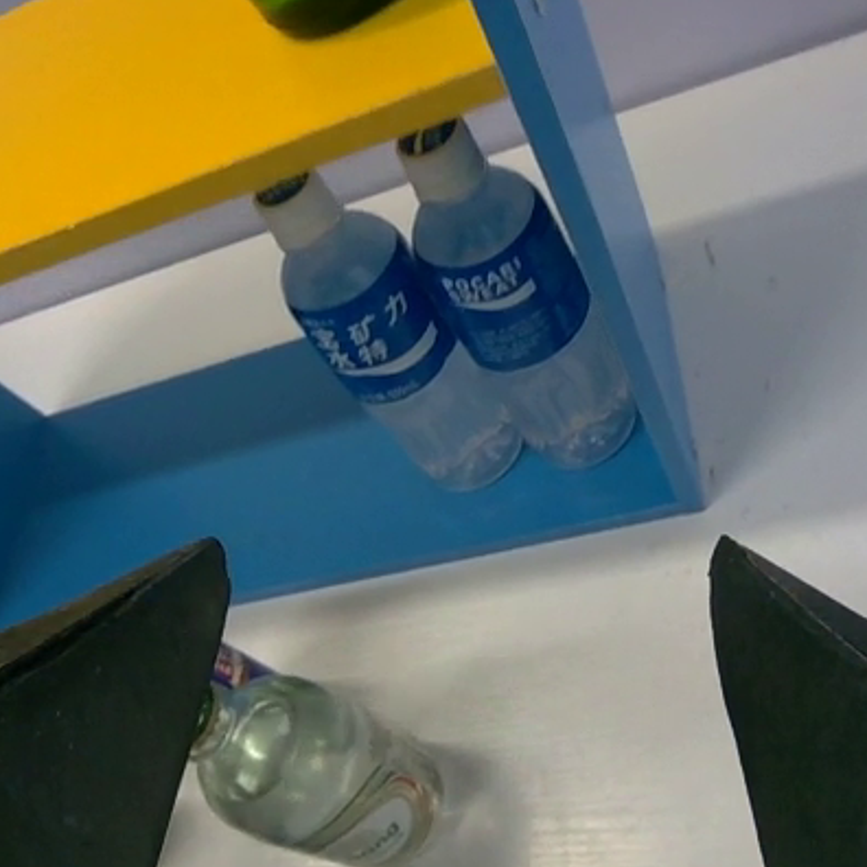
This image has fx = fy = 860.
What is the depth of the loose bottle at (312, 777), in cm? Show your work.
Physical size ~ 6.3 cm
Edge pixels: (287, 848), (344, 690)
Apparent size = sqrt((344 - 287)**2 + (848 - 690)**2) = 168 px
Depth = focal length * physical size / apparent size = 860 * 6.3 / 168 = 32.2 cm
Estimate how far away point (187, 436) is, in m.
0.614
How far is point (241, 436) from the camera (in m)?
0.593
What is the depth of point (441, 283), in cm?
36.6
